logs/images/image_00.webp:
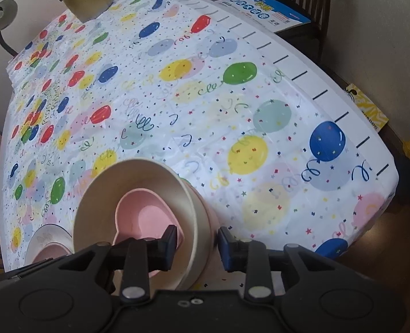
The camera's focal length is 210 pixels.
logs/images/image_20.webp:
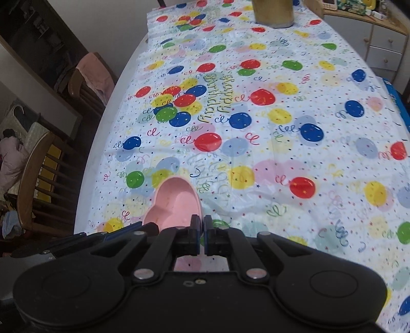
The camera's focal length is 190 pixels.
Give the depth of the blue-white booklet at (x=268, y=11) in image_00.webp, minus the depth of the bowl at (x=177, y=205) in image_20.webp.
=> 529 millimeters
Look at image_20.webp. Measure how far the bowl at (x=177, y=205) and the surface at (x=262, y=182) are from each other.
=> 163 millimeters
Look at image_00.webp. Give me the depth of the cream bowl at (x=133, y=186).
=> 165 millimeters
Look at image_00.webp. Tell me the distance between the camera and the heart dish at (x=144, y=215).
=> 166 millimeters
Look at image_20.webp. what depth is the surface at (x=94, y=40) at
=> 811 millimeters
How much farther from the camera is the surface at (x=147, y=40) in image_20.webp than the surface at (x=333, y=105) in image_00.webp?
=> 427 millimeters
